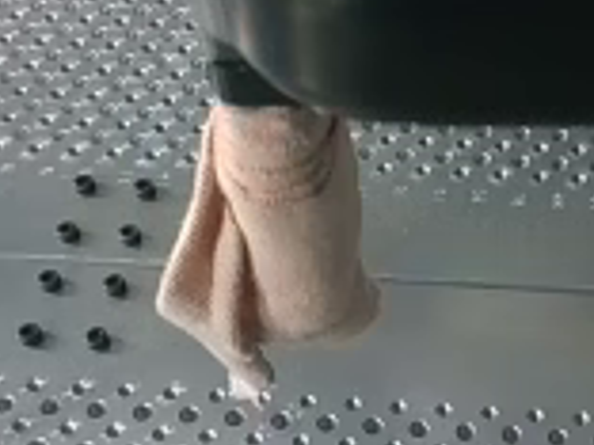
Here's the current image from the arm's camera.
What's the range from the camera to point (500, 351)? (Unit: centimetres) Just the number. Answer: 51.4
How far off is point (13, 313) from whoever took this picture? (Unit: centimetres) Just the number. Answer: 55.4
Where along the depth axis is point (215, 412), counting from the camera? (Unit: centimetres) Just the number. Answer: 50.8
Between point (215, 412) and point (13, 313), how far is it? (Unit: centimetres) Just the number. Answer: 11.2
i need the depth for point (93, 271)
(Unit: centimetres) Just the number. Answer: 56.4
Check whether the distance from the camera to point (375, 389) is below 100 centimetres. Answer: Yes
